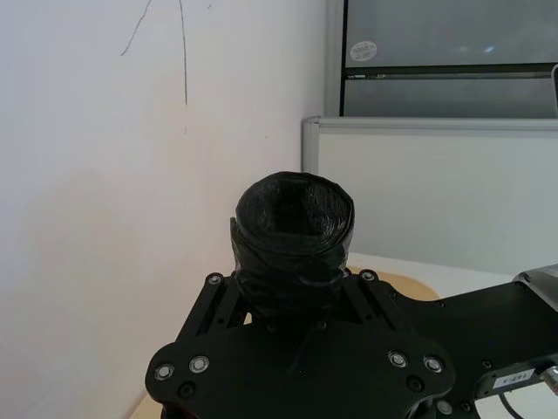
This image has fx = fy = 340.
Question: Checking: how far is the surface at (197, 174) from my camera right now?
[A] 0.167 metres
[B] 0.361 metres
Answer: B

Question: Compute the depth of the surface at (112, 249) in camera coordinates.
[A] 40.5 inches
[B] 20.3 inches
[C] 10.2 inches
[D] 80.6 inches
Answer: C

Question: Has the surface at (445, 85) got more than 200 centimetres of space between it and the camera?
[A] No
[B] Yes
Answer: A

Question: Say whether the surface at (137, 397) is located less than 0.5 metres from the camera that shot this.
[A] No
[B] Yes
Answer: B

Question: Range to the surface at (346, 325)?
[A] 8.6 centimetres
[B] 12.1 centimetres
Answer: B

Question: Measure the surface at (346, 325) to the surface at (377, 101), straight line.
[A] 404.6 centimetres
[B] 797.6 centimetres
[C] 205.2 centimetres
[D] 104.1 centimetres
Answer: D

